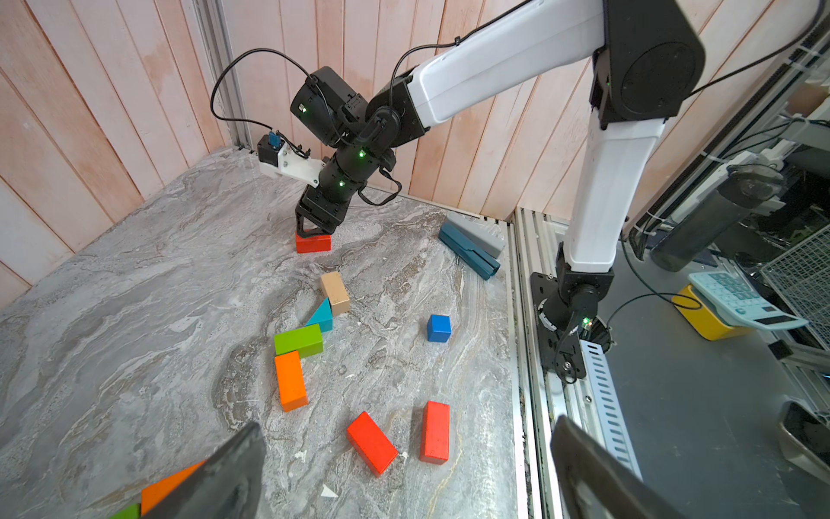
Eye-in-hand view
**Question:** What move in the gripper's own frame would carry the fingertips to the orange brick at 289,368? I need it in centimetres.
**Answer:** left 14.8 centimeters, then down 18.6 centimeters, then forward 21.0 centimeters

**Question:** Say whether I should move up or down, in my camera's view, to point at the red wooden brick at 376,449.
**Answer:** down

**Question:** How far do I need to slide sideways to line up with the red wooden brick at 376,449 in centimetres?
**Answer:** left 3.5 centimeters

